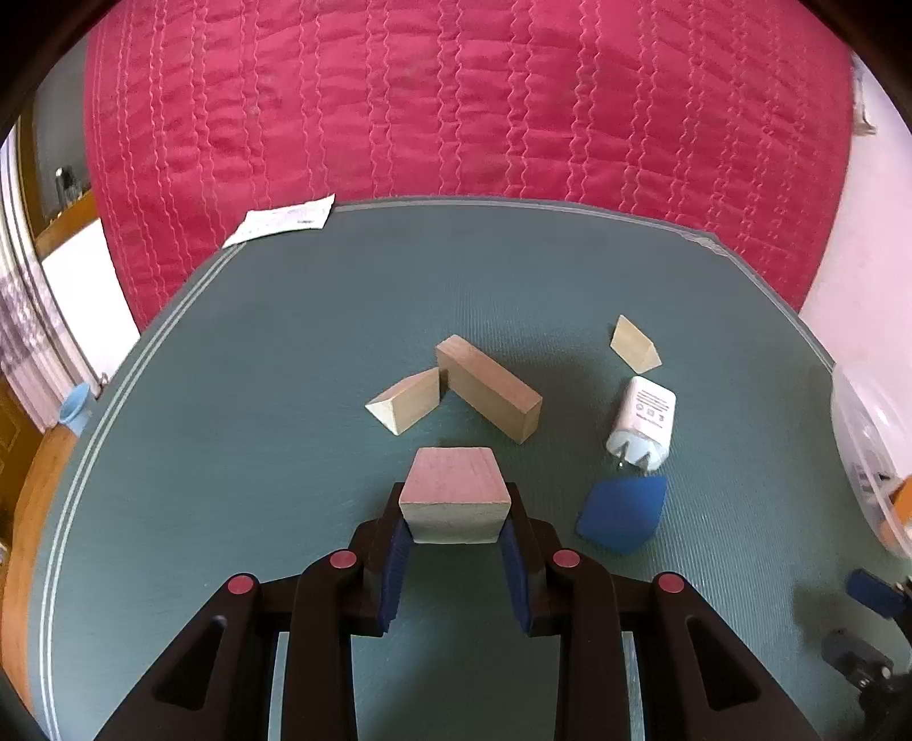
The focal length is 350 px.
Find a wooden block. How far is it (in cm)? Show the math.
Pixel: (454, 493)
Edges: (399, 495), (509, 495)
Size in pixels = 509 - 399 = 110 px
True size ~ 3.2 cm
Depth = focal length * true size / size in pixels = 350 * 3.2 / 110 = 10.2 cm
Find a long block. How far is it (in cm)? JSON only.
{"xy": [490, 395], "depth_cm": 16.3}
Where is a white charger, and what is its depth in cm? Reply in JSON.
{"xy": [642, 420], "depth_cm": 15.4}
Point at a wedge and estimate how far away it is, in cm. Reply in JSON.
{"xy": [407, 400], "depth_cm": 16.3}
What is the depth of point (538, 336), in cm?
22.9
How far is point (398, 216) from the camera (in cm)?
38.1
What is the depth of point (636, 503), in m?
0.127
